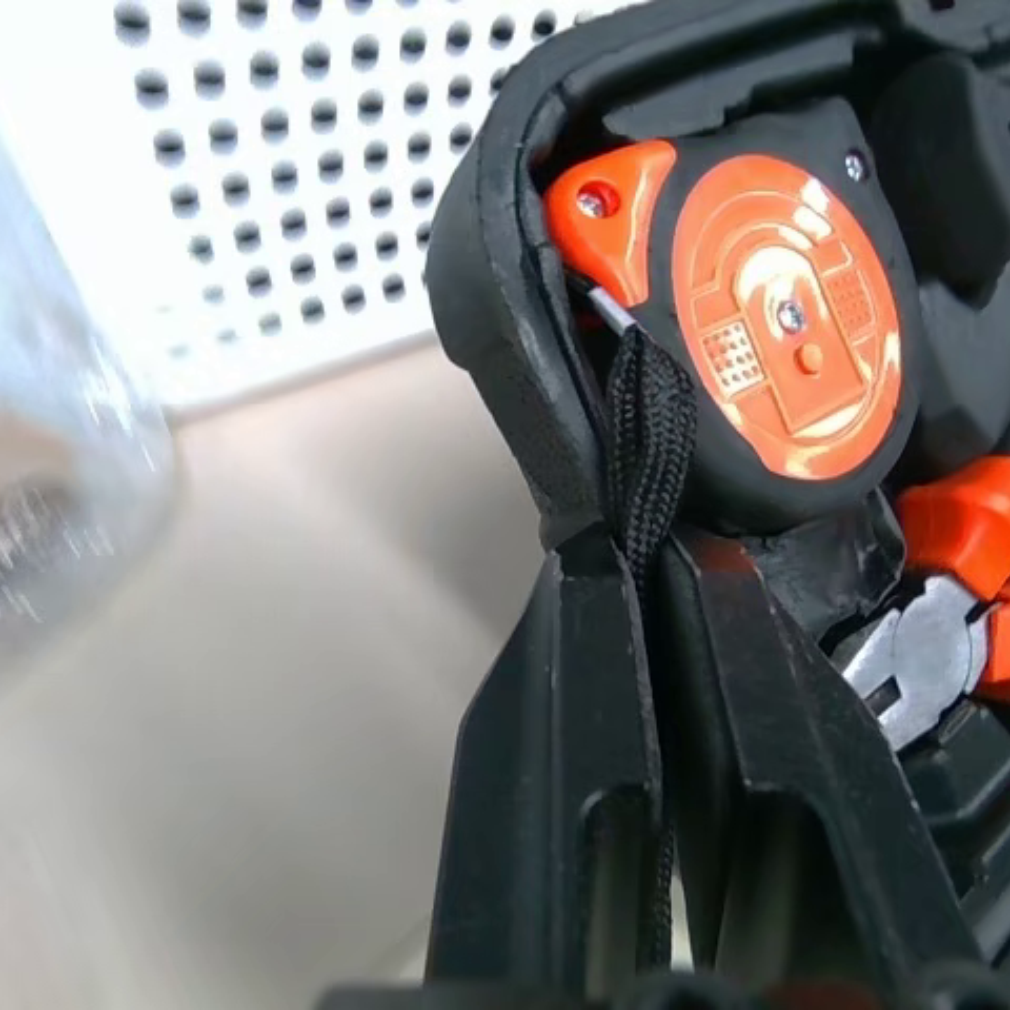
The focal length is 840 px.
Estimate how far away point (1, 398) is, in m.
0.215
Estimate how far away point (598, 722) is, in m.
0.062
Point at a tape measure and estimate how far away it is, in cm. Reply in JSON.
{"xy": [748, 236], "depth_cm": 10.6}
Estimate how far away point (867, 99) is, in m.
0.129
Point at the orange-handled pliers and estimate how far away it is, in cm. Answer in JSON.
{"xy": [981, 632], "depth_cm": 14.1}
